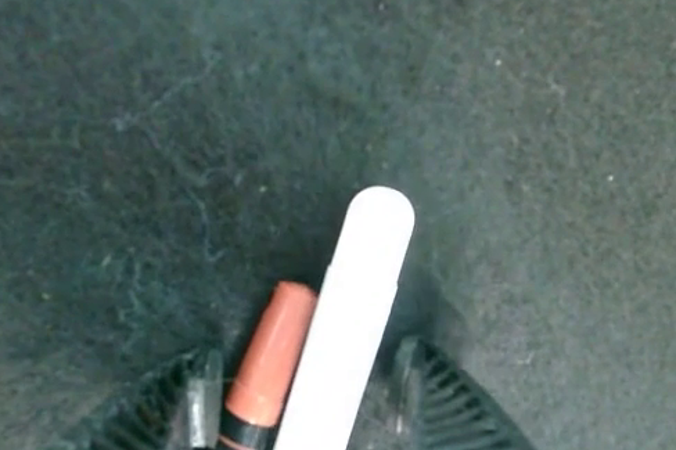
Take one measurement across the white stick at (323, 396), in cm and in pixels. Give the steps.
Real span ≈ 1.4 cm
Endpoints: (292, 385), (358, 410)
Span in the image = √((358 − 292)² + (410 − 385)²) = 71 px
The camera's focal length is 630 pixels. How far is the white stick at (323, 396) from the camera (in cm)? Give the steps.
Distance = focal length × real span ÷ span in the image = 630 × 1.4 ÷ 71 = 12.4 cm
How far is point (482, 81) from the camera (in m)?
0.133
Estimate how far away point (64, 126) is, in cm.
12.2
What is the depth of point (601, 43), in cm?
13.6
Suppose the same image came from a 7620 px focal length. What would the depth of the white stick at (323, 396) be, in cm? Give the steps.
Distance = focal length × real span ÷ span in the image = 7620 × 1.4 ÷ 71 = 150.3 cm
